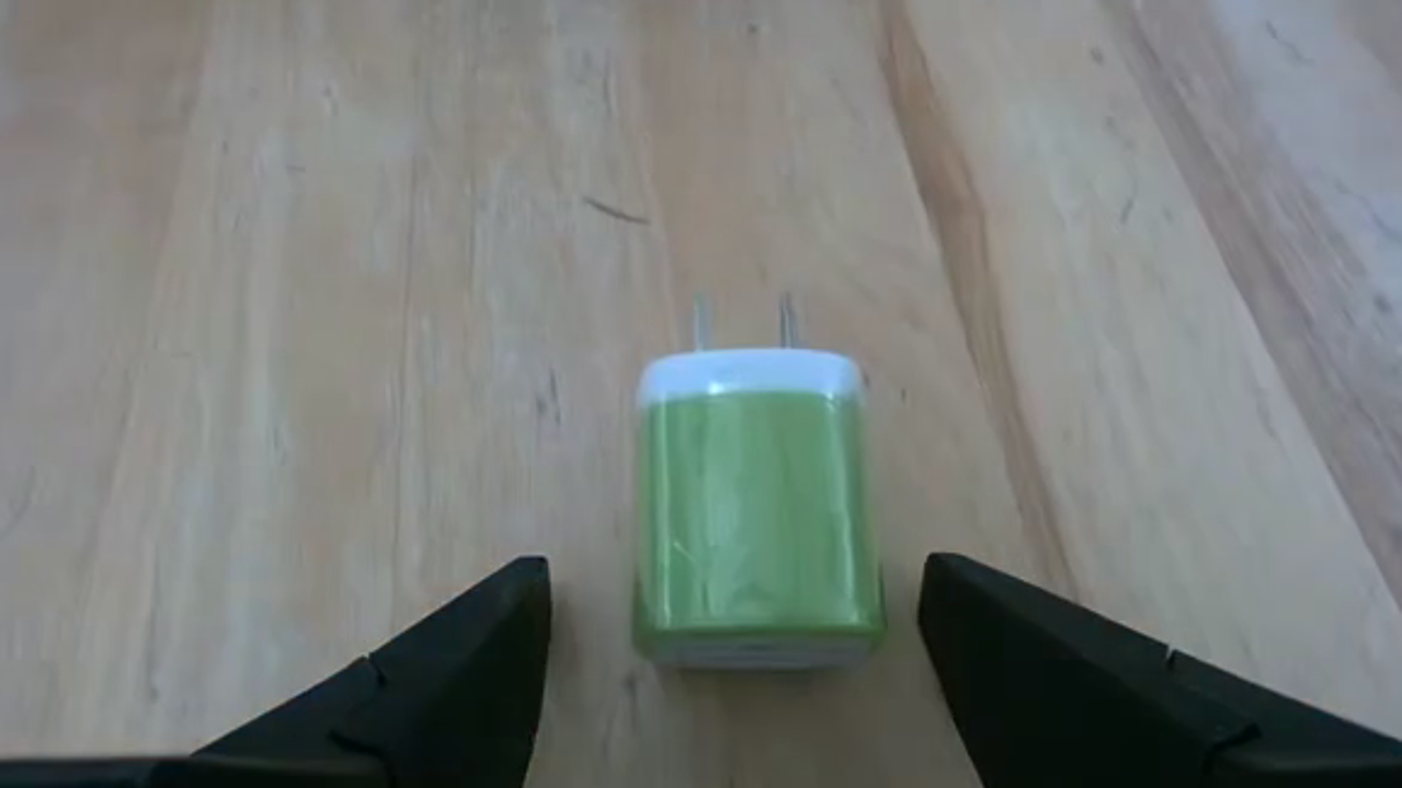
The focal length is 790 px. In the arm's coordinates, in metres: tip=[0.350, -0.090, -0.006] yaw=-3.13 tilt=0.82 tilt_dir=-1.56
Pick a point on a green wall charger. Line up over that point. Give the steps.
Green wall charger: pixel (755, 505)
Going straight down, the gripper lands at: (734, 581)
Offset right in the image: about 0.001 m
Offset up in the image: about 0.000 m
Image right, in the arm's axes = (cos(yaw), sin(yaw)) = (cos(-3.13), sin(-3.13)) = (-1.000, -0.012)
Image up, in the arm's axes = (-sin(yaw), cos(yaw)) = (0.012, -1.000)
Move = offset right * image right + offset up * image up = 0.001 * (-1.000, -0.012) + 0.000 * (0.012, -1.000) = (-0.001, 0.000) m
New position = tip + move = (0.350, -0.090) + (-0.001, 0.000) = (0.349, -0.090) m
Length of the move = sqrt((-0.001)^2 + 0.000^2) = 0.001 m
Lined up to begin with (within 0.02 m)? 0.001 < 0.02, so yes
